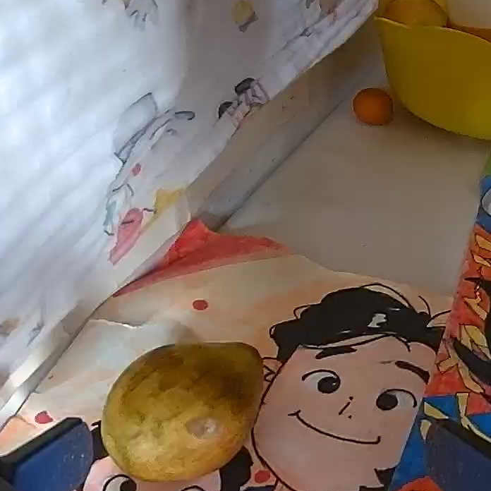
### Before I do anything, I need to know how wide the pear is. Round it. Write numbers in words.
Six centimetres.

